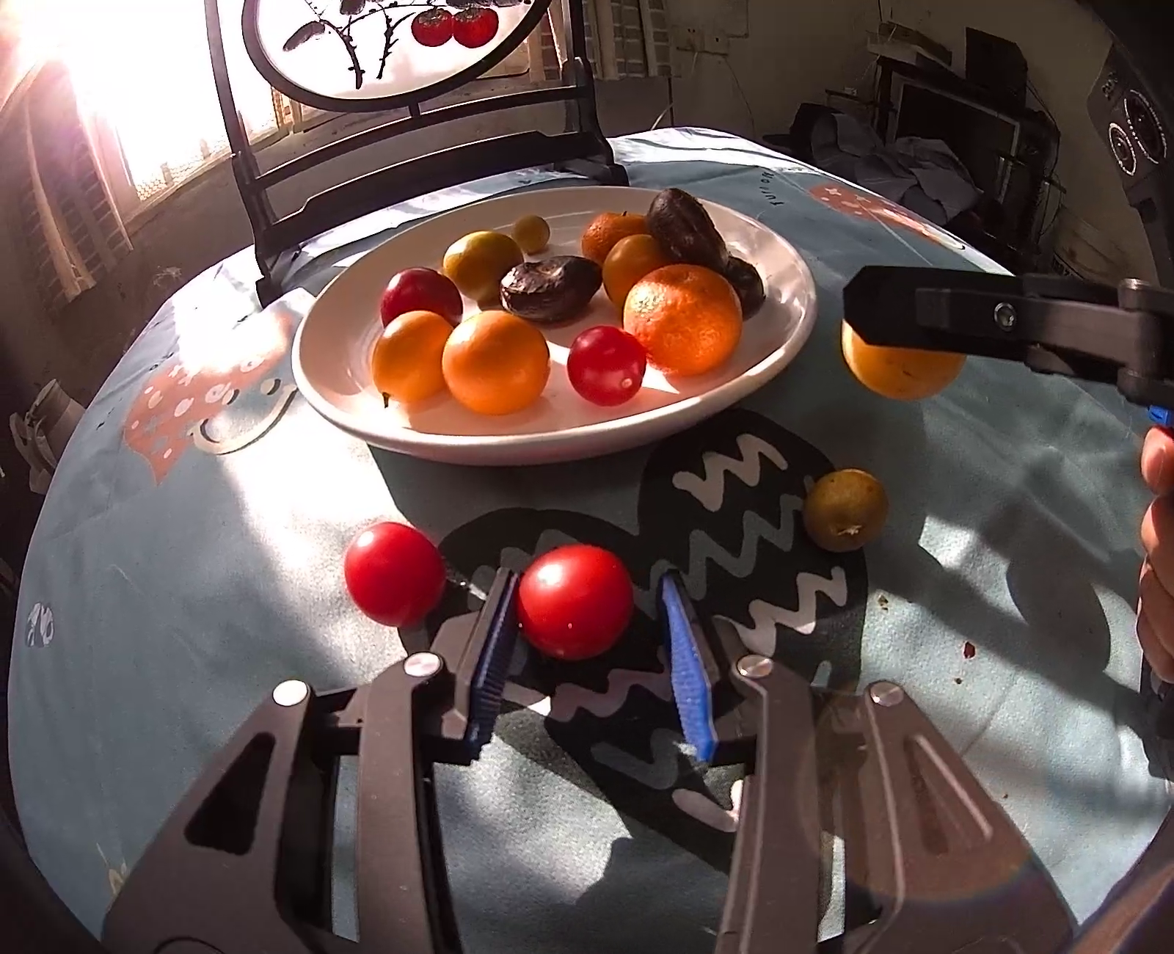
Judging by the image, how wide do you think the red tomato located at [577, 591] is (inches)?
1.1
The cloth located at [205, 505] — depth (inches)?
6.1
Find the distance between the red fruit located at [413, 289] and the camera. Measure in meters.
0.180
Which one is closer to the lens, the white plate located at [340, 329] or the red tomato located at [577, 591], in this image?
red tomato
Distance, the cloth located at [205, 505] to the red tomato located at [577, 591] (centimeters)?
18.5
